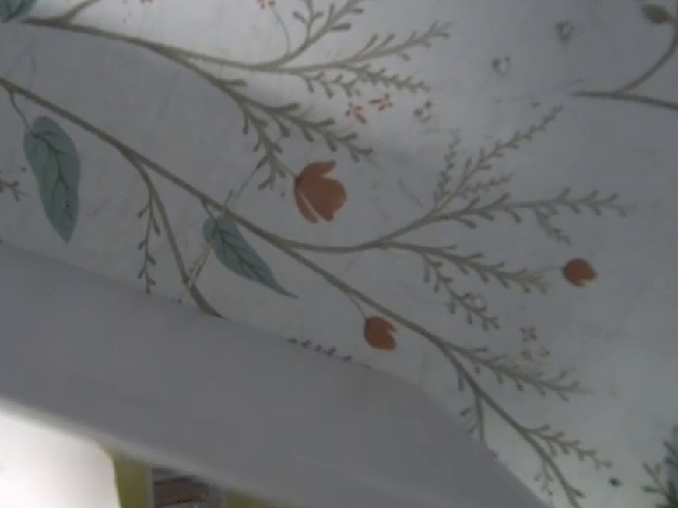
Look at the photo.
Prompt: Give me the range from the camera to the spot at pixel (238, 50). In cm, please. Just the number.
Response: 10.7

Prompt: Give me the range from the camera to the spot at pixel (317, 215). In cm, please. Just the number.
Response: 11.4

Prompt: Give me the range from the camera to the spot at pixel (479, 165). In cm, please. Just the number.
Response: 12.2

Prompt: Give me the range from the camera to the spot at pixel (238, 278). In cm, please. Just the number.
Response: 11.1

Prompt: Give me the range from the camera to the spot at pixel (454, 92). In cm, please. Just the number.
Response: 11.9

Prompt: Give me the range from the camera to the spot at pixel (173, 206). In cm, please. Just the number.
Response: 10.6

